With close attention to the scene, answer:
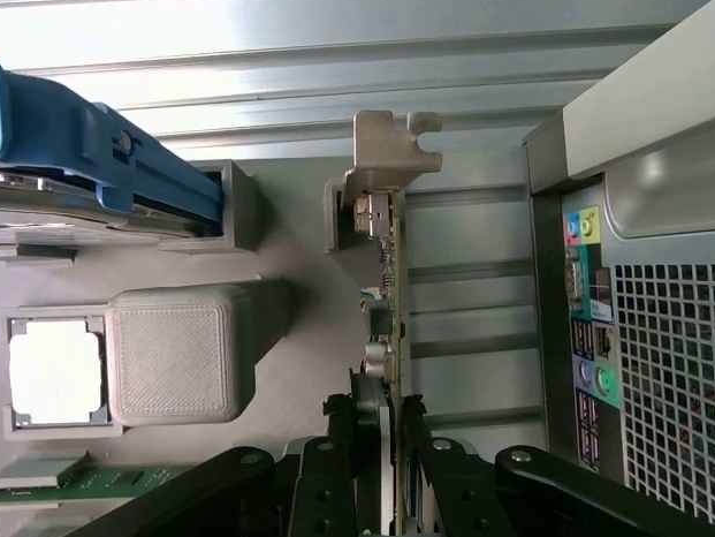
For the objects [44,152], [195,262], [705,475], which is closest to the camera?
[44,152]

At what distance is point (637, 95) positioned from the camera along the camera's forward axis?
5.45 inches

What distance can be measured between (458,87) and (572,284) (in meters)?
0.117

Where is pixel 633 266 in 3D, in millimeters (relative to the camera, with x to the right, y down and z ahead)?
(106, -1, 171)

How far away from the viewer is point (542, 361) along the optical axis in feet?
0.737

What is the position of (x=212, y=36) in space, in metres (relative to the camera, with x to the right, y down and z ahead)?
(-0.077, -0.123, 0.239)

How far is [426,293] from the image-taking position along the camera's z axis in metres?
0.241

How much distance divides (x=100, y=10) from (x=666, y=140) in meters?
0.270

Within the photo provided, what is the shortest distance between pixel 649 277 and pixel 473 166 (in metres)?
0.106

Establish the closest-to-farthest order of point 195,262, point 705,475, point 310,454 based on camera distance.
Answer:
point 310,454 → point 705,475 → point 195,262

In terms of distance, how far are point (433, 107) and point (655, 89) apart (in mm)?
124

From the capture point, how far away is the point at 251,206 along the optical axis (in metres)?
0.222

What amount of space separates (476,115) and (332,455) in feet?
0.648

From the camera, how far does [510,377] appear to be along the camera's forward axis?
9.48 inches

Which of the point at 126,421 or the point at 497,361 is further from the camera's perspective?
the point at 497,361

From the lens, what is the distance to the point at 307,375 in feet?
0.775

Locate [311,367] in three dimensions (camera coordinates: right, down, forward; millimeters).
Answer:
(-24, 51, 236)

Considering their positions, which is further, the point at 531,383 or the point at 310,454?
the point at 531,383

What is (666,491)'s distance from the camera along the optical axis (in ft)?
0.538

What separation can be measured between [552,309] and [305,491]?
177 mm

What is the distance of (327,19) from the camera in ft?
0.785

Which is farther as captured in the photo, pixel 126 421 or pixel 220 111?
pixel 220 111

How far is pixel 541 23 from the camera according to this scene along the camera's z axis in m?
0.240
